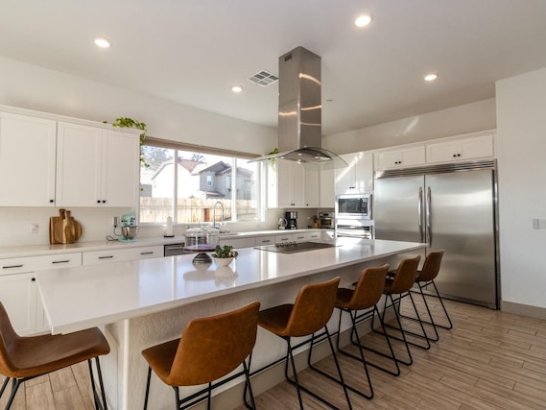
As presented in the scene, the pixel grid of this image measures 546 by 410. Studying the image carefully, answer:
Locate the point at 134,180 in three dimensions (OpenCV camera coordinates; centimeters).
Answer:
(-176, -31, 361)

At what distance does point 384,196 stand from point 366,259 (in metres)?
2.66

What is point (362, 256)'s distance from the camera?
7.95ft

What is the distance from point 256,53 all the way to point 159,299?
8.47 ft

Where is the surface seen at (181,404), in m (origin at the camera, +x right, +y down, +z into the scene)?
(-0.51, 1.11, 1.60)

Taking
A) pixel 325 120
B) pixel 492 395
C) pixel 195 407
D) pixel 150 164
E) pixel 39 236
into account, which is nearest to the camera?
pixel 195 407

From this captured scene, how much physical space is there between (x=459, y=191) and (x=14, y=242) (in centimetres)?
545

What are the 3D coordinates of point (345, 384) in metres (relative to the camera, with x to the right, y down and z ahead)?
(0.53, 1.31, 2.14)

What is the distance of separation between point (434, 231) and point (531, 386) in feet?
7.59

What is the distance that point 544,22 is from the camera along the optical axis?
258cm

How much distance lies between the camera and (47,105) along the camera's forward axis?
322cm

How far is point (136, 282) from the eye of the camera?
1555mm

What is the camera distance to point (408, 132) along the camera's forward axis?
5.11 metres

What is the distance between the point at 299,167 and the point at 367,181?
56.2 inches

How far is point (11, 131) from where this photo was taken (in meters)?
2.78

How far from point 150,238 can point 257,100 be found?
2.49 m

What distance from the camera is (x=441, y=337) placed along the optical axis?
2.97 metres

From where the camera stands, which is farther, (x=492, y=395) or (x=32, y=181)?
(x=32, y=181)

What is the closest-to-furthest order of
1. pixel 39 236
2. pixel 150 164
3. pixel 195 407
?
pixel 195 407 < pixel 39 236 < pixel 150 164

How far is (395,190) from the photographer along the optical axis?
183 inches

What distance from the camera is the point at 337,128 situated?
19.0 feet

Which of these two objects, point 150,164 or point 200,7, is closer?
point 200,7

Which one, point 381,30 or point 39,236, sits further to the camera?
point 39,236
